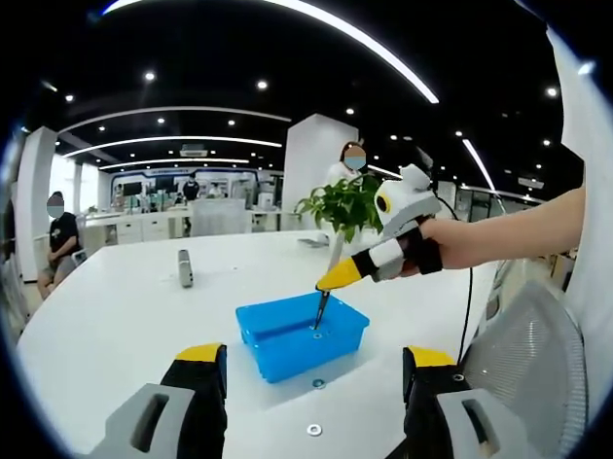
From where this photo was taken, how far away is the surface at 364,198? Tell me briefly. It's about 0.746m away.
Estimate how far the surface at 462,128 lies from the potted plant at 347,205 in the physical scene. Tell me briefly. That's roughly 3.524m.
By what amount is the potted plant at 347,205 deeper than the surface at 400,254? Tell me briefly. 0.523m.
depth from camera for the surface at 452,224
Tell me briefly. Maybe 0.198m.
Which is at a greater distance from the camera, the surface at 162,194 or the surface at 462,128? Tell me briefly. The surface at 162,194.
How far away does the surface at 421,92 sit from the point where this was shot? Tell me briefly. About 1.772m.
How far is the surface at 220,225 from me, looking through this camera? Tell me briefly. I'd say 1.623m.
